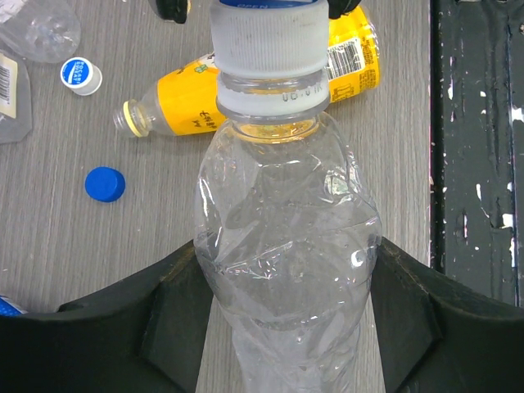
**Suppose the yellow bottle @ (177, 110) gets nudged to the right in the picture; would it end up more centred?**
yes

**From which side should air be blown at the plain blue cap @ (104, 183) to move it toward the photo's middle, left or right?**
left

